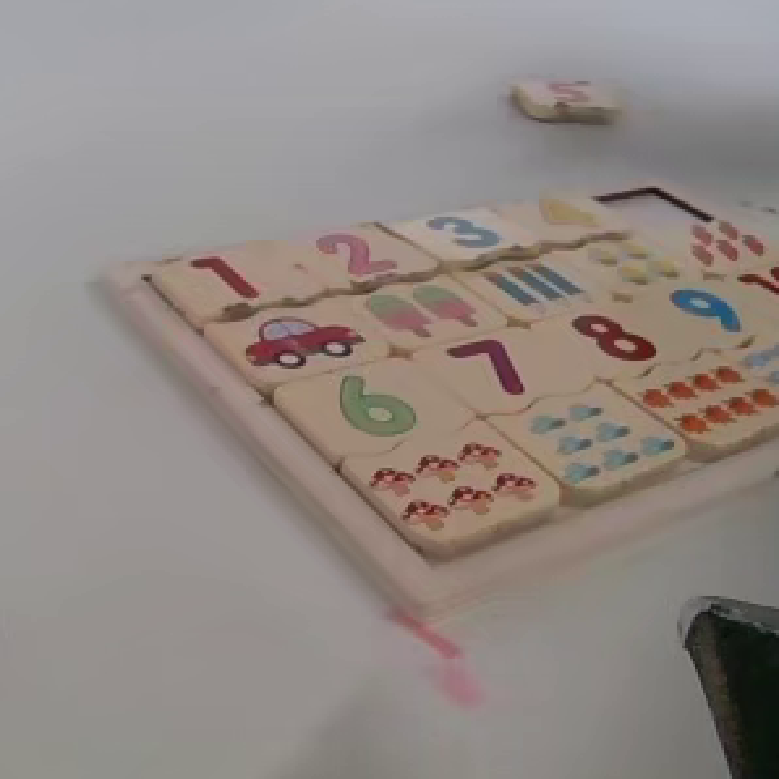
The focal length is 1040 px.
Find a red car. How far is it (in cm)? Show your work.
Pixel: (288, 338)
Endpoints: (260, 342), (362, 342)
Size in pixels = 362 − 260 = 102 px
Real size ≈ 2.3 cm
Distance = focal length × real size ÷ size in pixels = 1040 × 2.3 ÷ 102 = 23.5 cm
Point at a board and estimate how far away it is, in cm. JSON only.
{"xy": [474, 453], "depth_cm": 20.6}
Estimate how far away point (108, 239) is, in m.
0.27
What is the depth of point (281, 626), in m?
0.17
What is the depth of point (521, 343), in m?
0.24
